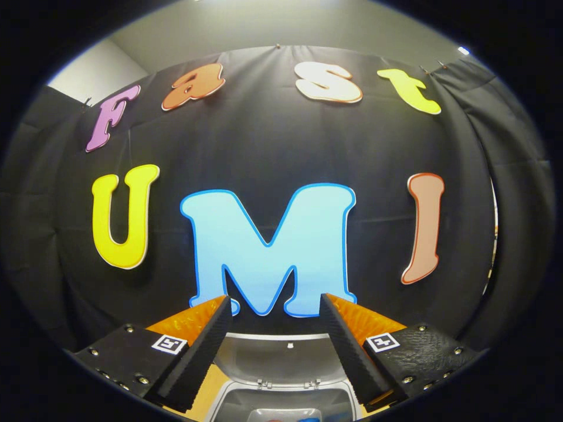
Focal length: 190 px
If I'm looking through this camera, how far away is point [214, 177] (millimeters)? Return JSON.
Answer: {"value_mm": 356}
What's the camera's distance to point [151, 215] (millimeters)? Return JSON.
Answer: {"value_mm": 350}
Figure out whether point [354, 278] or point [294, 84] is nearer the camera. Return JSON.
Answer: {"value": "point [354, 278]"}
